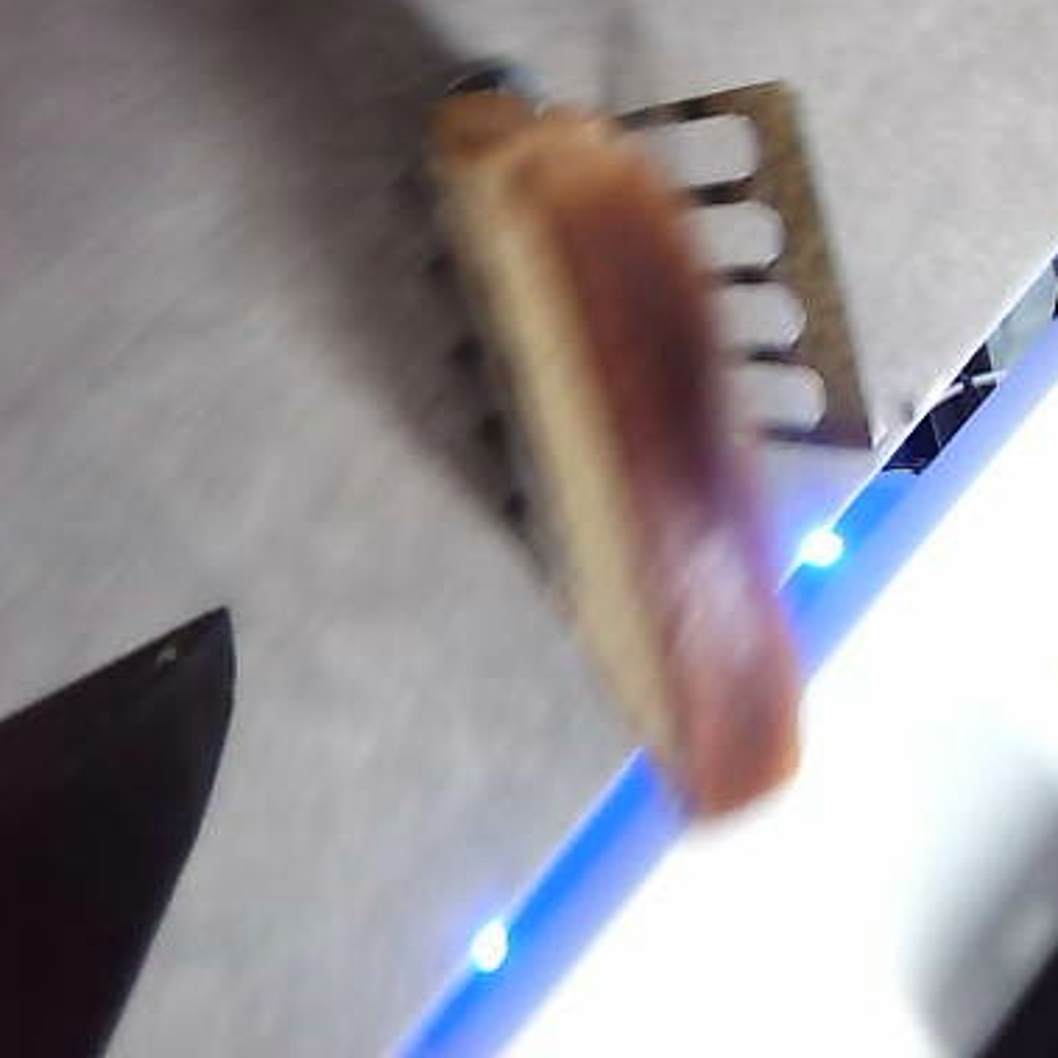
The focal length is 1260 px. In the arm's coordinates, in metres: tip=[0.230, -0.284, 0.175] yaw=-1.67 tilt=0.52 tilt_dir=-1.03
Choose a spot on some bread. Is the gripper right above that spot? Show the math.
Bread: at (618, 473)
Spot straight below the gripper: (351, 491)
Offset right in the picture: about 0.019 m
Offset up in the picture: about 0.014 m
Picture right, in the arm's axes = (cos(yaw), sin(yaw)) = (cos(-1.67), sin(-1.67)) = (-0.099, -0.995)
Picture up, in the arm's axes = (-sin(yaw), cos(yaw)) = (0.995, -0.099)
Move = offset right * picture right + offset up * picture up = 0.019 * (-0.099, -0.995) + 0.014 * (0.995, -0.099) = (0.012, -0.020) m
Goal = tip + move = (0.230, -0.284) + (0.012, -0.020) = (0.242, -0.304) m
Length of the move = sqrt(0.012^2 + (-0.020)^2) = 0.023 m
Lined up (within 0.02 m)? 0.023 >= 0.02, so no
